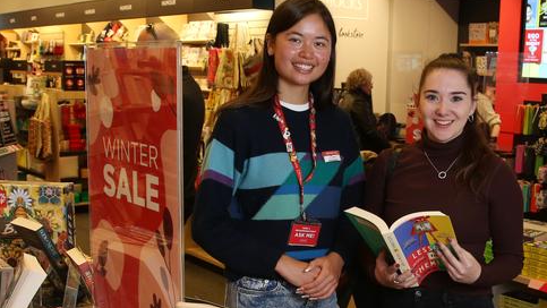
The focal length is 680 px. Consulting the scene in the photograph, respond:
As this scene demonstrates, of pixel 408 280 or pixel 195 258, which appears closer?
pixel 408 280

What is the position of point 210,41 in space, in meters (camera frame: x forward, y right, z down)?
(7.31, -0.68, -1.21)

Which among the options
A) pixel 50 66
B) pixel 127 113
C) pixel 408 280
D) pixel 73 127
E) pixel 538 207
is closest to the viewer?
pixel 127 113

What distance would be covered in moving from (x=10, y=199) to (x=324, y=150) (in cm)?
106

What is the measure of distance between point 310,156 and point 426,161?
0.34 m

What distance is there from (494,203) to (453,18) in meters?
7.96

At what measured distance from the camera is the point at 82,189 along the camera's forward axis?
8.23 m

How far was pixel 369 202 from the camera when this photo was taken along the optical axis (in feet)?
6.60

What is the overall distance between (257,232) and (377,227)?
35 cm

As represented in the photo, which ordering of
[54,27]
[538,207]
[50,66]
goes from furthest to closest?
[54,27] → [50,66] → [538,207]

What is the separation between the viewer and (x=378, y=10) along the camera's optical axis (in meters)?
7.98

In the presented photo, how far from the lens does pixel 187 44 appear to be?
26.2 ft

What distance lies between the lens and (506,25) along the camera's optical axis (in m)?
7.92

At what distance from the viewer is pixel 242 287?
1.88m

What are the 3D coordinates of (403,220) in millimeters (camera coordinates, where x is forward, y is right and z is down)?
(1708, 329, 168)

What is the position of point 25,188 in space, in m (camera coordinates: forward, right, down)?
(2.21, -0.80, 0.11)

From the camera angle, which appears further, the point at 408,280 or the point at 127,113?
the point at 408,280

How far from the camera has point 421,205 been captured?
6.25ft

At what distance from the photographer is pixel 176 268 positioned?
1.31 m

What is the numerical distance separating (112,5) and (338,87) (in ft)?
10.9

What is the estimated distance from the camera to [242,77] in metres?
6.23

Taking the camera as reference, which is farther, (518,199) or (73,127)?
(73,127)

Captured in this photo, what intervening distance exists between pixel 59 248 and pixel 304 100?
0.92 meters
